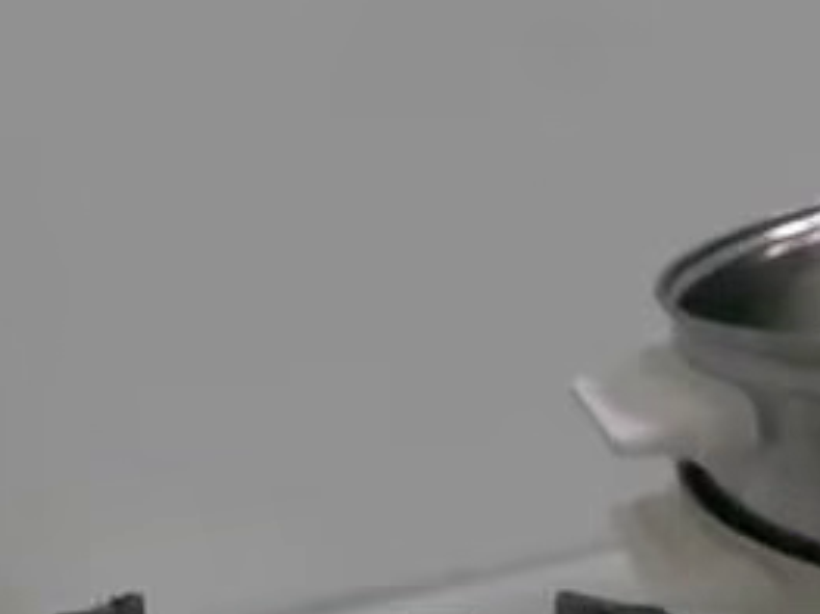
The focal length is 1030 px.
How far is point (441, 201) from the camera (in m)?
0.64
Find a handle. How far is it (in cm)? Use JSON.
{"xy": [668, 409], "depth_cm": 33.7}
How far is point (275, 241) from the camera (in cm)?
65.0
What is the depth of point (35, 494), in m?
0.70
